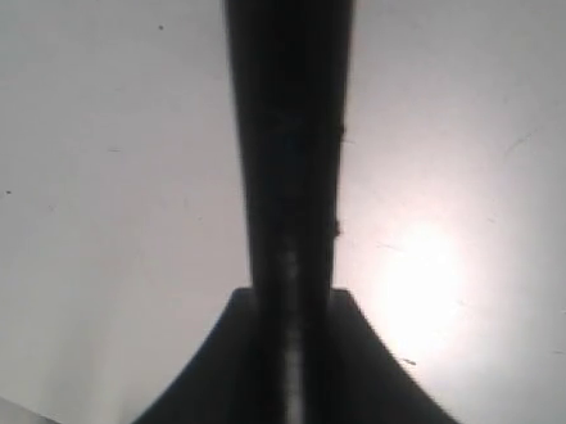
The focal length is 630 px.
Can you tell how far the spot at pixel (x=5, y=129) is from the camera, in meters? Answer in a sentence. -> It's 0.180 m away.
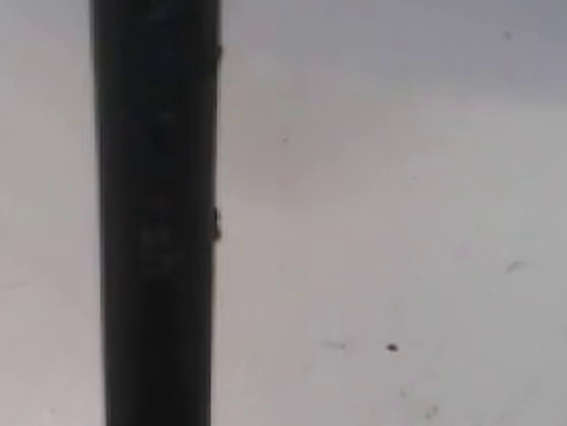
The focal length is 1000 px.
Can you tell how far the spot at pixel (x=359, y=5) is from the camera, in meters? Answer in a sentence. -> It's 0.137 m away.
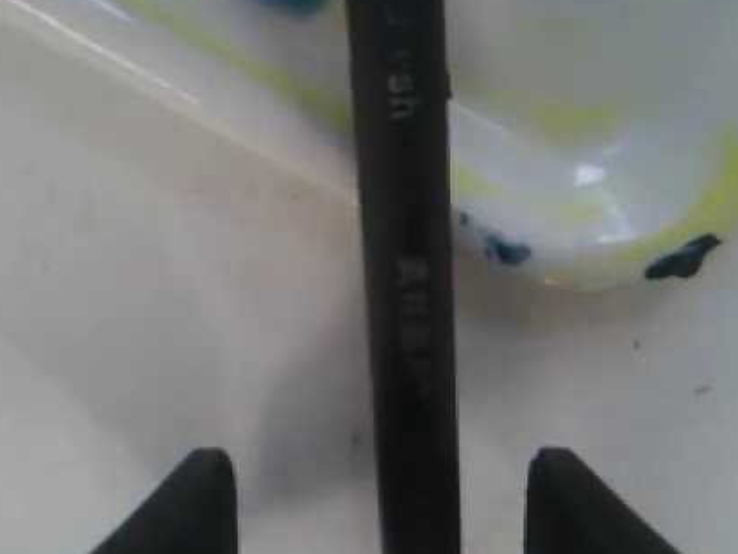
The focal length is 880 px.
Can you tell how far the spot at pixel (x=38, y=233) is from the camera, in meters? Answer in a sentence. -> It's 0.113 m away.
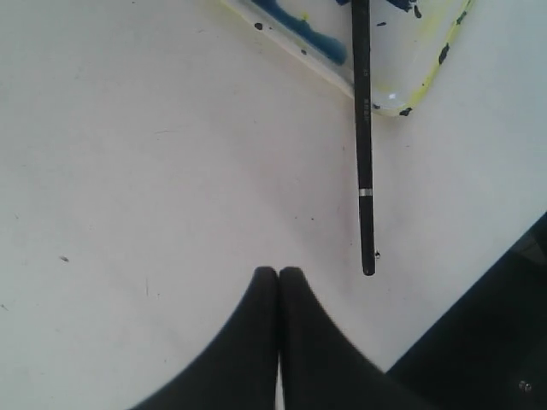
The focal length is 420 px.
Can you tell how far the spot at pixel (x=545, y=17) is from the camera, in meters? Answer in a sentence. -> It's 0.355 m away.
